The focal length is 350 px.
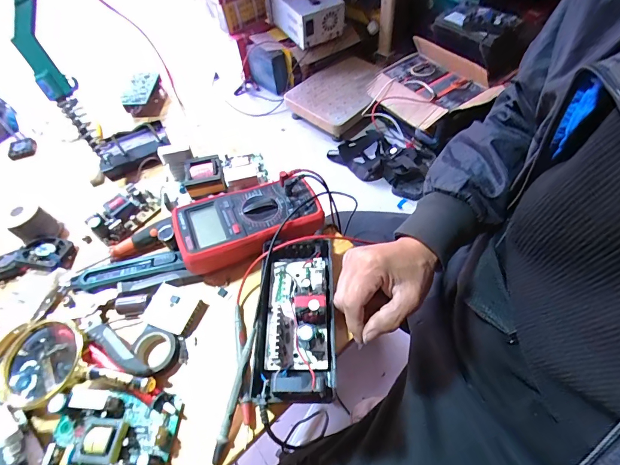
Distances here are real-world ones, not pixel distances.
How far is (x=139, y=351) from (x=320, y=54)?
1.379 metres

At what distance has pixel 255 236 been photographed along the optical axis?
1.378 ft

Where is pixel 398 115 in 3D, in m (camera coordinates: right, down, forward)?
(0.312, -0.408, 1.219)

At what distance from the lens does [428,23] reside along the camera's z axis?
55.39 inches

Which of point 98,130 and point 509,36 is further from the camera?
point 509,36

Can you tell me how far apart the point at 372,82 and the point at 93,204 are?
39.94 inches

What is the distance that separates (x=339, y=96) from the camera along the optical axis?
1.395 meters

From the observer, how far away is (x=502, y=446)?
38.7 centimetres

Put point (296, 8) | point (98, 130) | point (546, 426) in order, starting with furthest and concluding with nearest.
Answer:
point (296, 8) → point (98, 130) → point (546, 426)

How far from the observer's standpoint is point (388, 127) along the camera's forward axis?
133.6 cm

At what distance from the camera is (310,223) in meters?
0.445

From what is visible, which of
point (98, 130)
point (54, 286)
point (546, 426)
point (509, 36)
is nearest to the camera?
point (546, 426)

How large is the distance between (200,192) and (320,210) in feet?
0.570

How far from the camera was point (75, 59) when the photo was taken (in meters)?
0.702

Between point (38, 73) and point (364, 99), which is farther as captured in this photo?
point (364, 99)

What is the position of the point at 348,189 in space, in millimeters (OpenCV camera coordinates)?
(139, -154, 1252)

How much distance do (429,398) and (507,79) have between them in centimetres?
116.7

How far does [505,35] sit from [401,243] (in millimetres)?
1082

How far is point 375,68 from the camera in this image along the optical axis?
4.931ft

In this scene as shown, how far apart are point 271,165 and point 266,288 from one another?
3.777 ft

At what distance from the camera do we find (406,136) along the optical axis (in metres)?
1.288

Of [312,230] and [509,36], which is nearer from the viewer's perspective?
[312,230]

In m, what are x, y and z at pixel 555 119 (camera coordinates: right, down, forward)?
(0.193, -0.088, 0.272)
